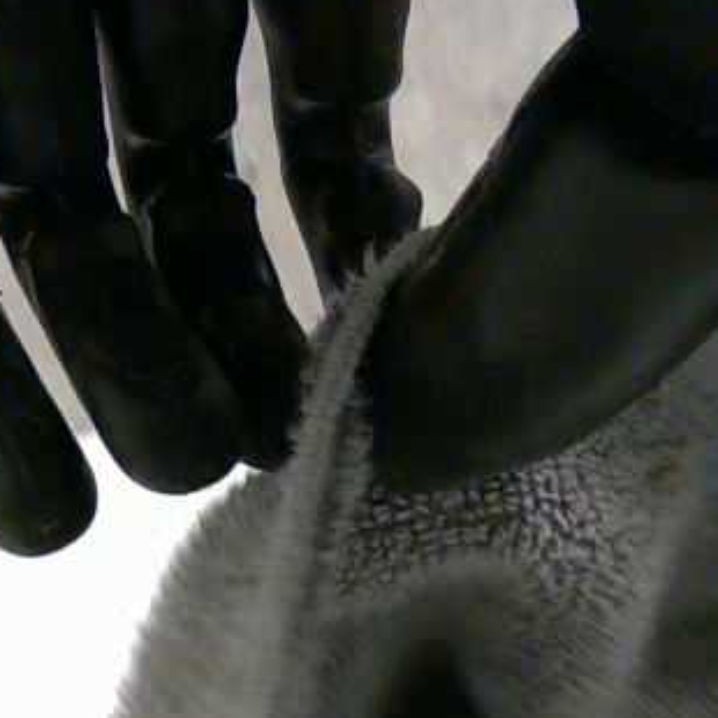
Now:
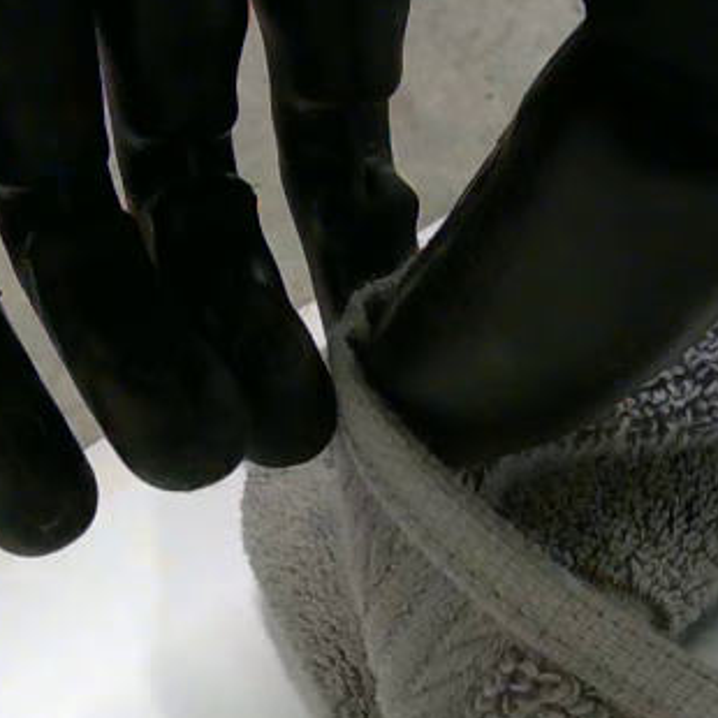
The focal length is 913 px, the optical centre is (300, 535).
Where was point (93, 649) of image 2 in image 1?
out of view
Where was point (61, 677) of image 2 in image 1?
out of view
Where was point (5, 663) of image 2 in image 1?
out of view
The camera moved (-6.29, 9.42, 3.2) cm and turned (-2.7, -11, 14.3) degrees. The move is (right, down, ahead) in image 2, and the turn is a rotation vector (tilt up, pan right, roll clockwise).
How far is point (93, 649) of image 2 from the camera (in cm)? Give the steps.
Same point in image 1: out of view, so can't triangulate
Estimated depth ≈ 37.0 cm
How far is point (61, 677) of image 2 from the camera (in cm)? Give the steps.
Same point in image 1: out of view, so can't triangulate
Estimated depth ≈ 36.3 cm
